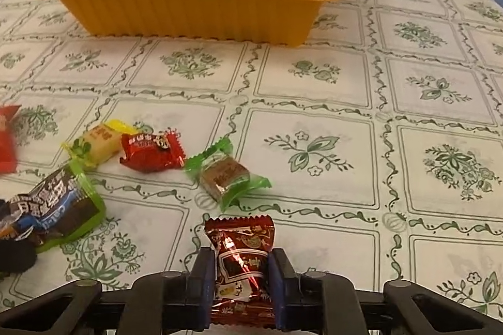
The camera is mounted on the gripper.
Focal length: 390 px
Q: Hey, how wide's the red foil snack at (145, 151), in inches? Number only.
A: 0.8
Q: How far into the scene is the packet at (100, 142), counting from the camera, in inches? Number only.
A: 8.8
